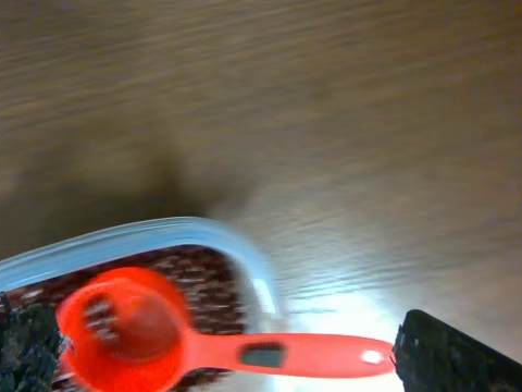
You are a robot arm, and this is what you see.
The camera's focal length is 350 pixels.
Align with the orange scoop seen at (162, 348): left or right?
From what I can see, left.
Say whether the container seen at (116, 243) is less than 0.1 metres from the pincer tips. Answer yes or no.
yes
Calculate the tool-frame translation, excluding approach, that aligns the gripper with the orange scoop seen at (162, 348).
You'd move 3.3 centimetres to the left and 6.4 centimetres down.
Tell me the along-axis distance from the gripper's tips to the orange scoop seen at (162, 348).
4.9 centimetres along the approach axis.
